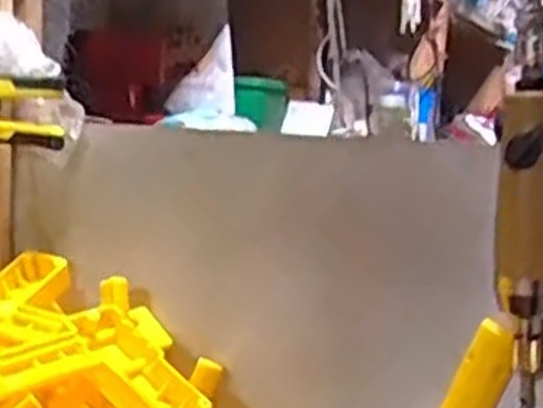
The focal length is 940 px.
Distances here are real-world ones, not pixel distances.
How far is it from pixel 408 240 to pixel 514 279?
138 millimetres

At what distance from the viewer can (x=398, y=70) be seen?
74.00 inches

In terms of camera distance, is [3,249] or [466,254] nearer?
[466,254]

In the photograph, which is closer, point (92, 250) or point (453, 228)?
point (453, 228)

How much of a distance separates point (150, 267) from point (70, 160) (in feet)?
0.372

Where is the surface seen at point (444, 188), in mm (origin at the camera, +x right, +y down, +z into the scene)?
(128, -11, 704)

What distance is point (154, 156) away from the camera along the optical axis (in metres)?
0.770

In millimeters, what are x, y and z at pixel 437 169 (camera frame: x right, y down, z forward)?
(121, -25, 690)

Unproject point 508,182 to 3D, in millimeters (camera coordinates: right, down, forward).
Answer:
(148, -13, 596)

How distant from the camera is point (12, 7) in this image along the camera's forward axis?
0.818 metres

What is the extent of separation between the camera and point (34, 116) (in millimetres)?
797

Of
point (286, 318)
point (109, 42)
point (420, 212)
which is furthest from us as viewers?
point (109, 42)

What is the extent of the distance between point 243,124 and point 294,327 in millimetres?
442

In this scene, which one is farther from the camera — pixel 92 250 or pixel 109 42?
pixel 109 42

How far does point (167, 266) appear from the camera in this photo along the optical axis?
81.0 cm

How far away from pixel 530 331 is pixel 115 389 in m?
0.280

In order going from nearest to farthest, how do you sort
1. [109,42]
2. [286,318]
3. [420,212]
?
[420,212], [286,318], [109,42]

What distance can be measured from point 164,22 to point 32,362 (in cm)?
77.7

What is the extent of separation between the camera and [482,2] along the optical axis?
2453mm

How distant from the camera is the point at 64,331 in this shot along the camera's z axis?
647 millimetres

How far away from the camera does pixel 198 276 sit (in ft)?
2.642

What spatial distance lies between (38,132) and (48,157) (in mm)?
33

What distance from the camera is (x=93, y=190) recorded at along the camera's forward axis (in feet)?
2.629
